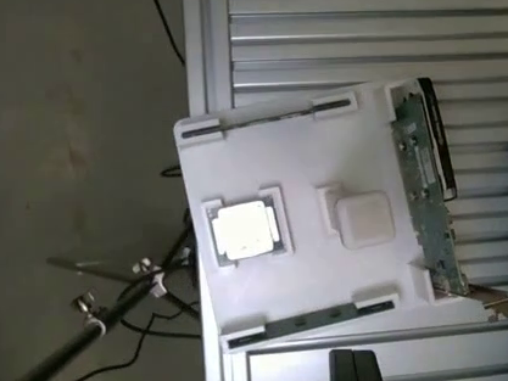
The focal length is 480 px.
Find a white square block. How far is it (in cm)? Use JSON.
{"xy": [363, 218], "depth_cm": 26.0}
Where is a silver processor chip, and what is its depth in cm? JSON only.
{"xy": [247, 230], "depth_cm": 38.1}
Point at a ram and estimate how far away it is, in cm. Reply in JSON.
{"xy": [328, 318], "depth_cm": 38.6}
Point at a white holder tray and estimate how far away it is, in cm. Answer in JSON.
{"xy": [295, 160], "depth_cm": 39.8}
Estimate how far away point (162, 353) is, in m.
1.226
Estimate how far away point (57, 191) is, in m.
1.221
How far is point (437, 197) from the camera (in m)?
0.339
